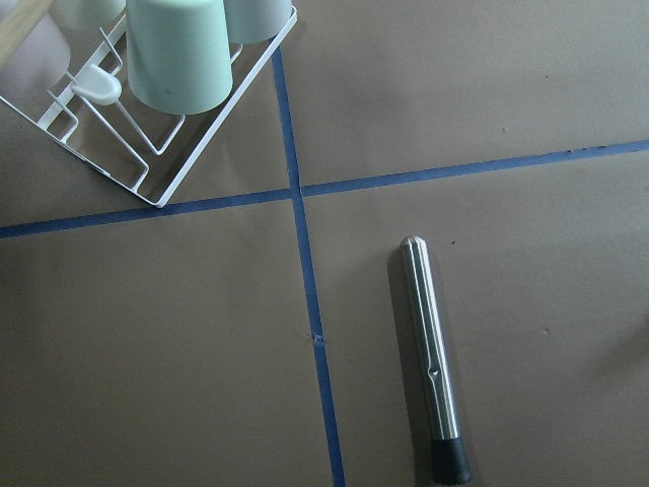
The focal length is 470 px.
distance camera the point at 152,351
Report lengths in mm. ~409 mm
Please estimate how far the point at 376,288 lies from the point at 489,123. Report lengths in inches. ~7.6 in
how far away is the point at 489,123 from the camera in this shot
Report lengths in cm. ~45.2 cm
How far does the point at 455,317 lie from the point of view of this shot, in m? ~0.425 m
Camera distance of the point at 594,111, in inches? ~18.1 in
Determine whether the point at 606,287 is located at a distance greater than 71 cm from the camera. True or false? false
